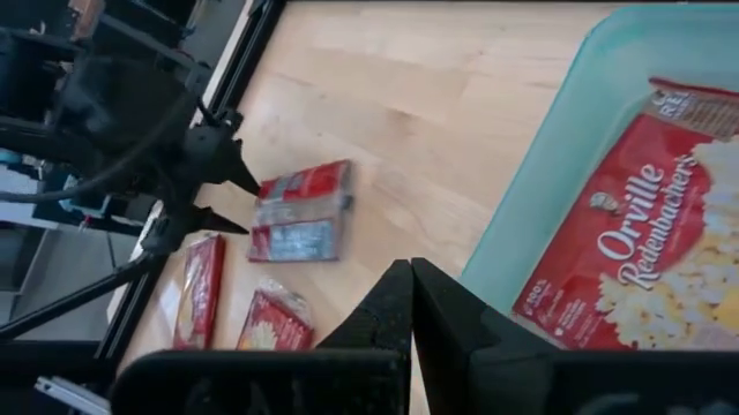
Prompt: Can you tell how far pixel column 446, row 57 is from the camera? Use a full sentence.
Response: In this image, the depth of pixel column 446, row 57 is roughly 330 millimeters.

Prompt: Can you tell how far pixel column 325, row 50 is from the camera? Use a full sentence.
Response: In this image, the depth of pixel column 325, row 50 is roughly 475 millimeters.

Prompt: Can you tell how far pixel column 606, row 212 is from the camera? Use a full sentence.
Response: In this image, the depth of pixel column 606, row 212 is roughly 201 millimeters.

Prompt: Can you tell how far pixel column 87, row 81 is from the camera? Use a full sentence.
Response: In this image, the depth of pixel column 87, row 81 is roughly 266 millimeters.

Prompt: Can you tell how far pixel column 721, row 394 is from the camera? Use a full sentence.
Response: In this image, the depth of pixel column 721, row 394 is roughly 35 millimeters.

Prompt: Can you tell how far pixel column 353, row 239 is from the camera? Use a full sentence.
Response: In this image, the depth of pixel column 353, row 239 is roughly 349 millimeters.

